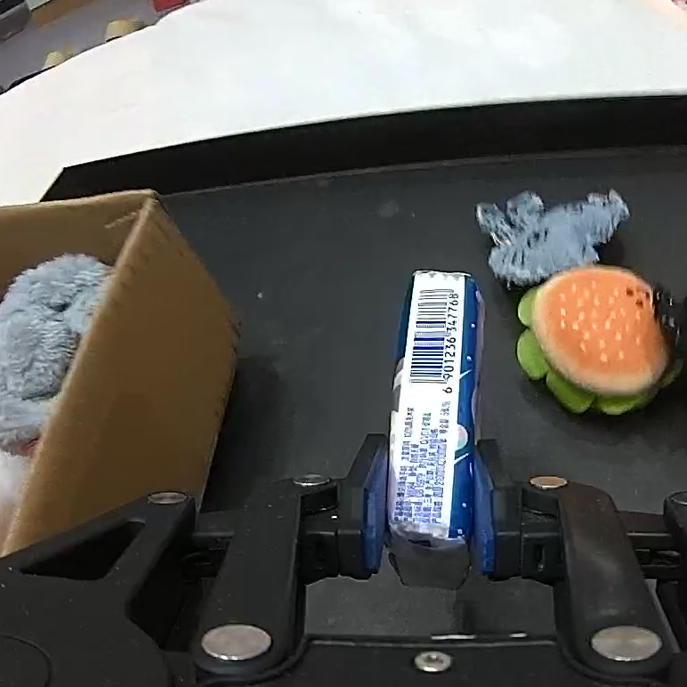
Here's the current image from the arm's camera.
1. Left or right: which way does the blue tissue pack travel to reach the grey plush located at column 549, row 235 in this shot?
right
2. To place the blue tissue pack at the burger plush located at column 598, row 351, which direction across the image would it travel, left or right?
right
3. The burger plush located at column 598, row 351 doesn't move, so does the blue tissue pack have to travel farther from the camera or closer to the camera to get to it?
farther
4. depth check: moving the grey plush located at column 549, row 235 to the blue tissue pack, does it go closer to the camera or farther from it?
closer
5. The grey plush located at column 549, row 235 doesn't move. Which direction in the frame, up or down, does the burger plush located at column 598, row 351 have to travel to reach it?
up
